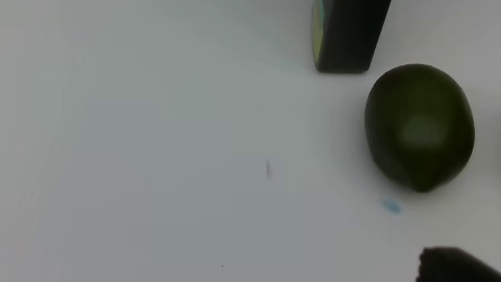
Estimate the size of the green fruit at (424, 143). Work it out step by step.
Actual size ≈ 7.2 cm
Opposite edges: (399, 67), (439, 186)
Size in pixels = √((439 − 399)² + (186 − 67)²) = 126 px
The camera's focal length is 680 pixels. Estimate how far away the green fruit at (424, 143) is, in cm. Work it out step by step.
Distance = focal length × actual size ÷ size in pixels = 680 × 7.2 ÷ 126 = 38.9 cm
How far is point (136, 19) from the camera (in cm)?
48.0
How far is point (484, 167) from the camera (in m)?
0.404
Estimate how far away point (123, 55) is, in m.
0.462
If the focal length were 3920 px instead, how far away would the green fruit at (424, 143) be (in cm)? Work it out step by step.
Distance = focal length × actual size ÷ size in pixels = 3920 × 7.2 ÷ 126 = 224.0 cm
